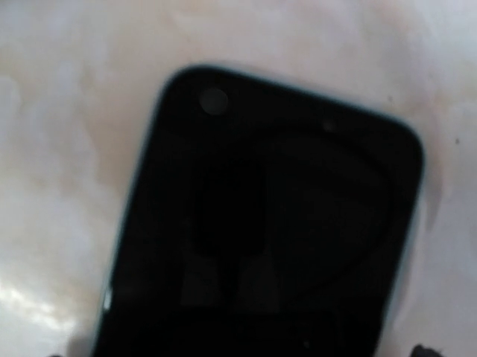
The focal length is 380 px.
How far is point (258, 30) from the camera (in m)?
0.10
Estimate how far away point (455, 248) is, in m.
0.10
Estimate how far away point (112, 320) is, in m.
0.10
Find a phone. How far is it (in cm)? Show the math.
Pixel: (273, 190)
Edge pixels: (127, 204), (396, 271)
Size in pixels = sqrt((396 - 127)**2 + (271 - 204)**2) = 277 px
Real size ~ 7.6 cm
Distance = focal length * real size / size in pixels = 380 * 7.6 / 277 = 10.4 cm
